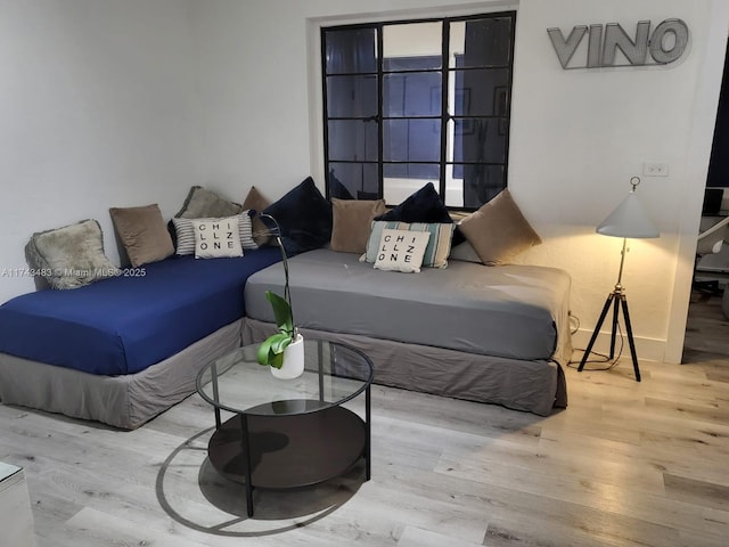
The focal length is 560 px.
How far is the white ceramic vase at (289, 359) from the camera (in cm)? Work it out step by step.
Edge pixels: (302, 336), (272, 375)
True size ≈ 21.1 cm
Size in the image = √((302 − 272)² + (375 − 336)²) = 49 px
Distance from the camera = focal length × true size / size in the image = 560 × 21.1 / 49 = 241.1 cm
